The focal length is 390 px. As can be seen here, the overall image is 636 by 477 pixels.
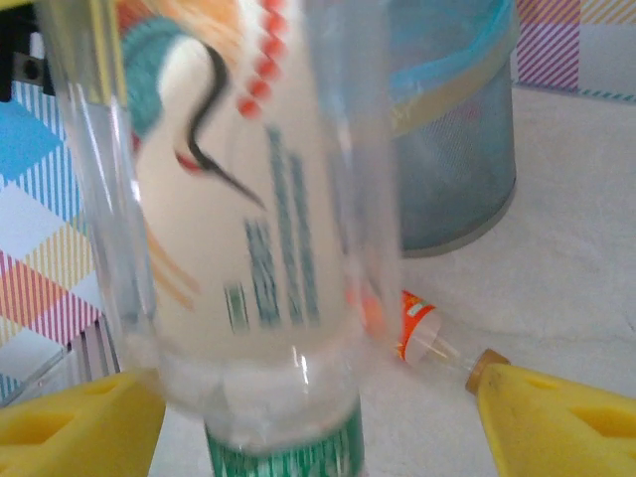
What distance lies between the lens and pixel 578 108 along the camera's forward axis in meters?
0.488

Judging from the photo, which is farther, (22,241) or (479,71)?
(22,241)

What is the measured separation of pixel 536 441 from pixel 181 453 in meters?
0.459

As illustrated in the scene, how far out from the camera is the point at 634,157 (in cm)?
41.3

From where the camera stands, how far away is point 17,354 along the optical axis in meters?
0.636

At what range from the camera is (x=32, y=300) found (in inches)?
24.09

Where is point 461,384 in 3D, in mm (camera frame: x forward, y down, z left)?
(350, 130, -133)

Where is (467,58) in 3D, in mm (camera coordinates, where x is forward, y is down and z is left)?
(268, -126, -107)

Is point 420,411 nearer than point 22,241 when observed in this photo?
Yes

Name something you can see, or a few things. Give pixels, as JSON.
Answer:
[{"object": "green-capped bottle", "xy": [239, 218]}, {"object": "translucent grey-blue mesh-textured bin", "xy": [457, 130]}]

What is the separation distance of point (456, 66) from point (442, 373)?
0.263 metres

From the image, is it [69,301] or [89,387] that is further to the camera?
[69,301]

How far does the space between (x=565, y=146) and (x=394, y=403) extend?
36.2 cm

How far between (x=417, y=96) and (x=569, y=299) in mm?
237

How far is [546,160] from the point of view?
46.2cm

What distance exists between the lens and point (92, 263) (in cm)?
63.8

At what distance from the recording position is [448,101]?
11.18 inches

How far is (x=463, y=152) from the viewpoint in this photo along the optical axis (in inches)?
13.85
